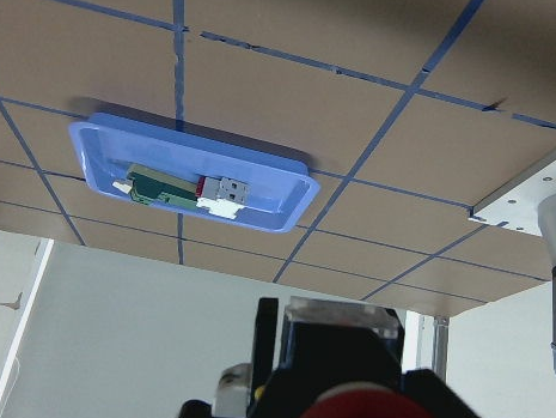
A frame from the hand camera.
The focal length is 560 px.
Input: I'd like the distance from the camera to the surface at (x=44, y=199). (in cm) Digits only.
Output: 111.0
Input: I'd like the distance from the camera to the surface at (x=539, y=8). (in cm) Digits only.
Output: 42.8
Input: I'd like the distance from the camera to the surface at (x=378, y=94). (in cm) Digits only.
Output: 57.5
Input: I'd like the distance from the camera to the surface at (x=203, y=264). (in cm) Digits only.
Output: 137.6
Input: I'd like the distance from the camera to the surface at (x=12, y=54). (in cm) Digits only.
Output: 63.1
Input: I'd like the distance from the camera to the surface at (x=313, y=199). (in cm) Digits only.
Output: 87.9
